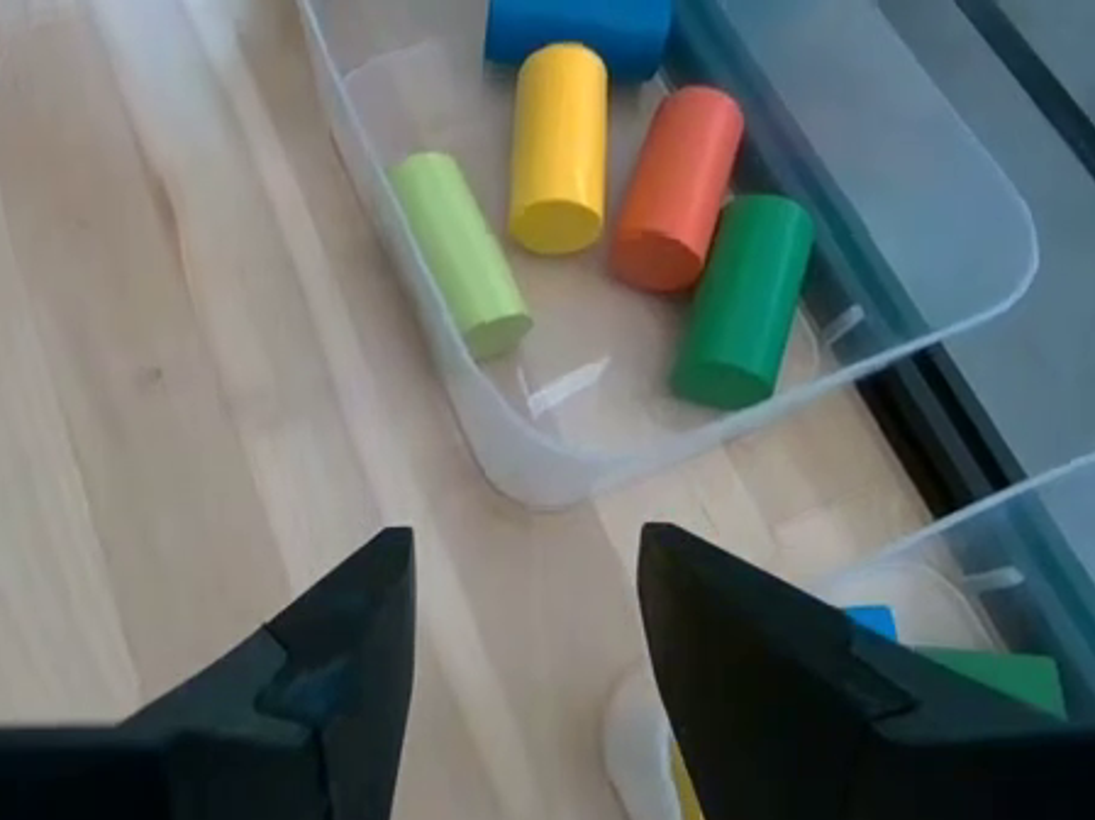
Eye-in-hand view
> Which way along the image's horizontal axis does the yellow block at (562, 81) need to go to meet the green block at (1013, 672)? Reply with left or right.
right
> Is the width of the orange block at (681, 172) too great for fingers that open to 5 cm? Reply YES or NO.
NO
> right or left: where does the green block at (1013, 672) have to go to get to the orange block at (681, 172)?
left
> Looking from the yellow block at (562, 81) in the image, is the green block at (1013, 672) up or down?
down
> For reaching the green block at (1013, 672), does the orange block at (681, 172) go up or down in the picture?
down
